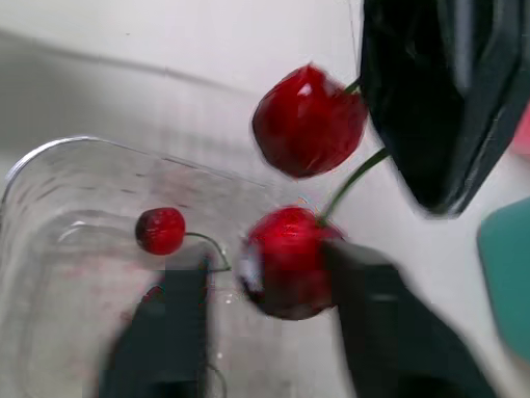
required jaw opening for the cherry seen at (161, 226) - 3.0 centimeters
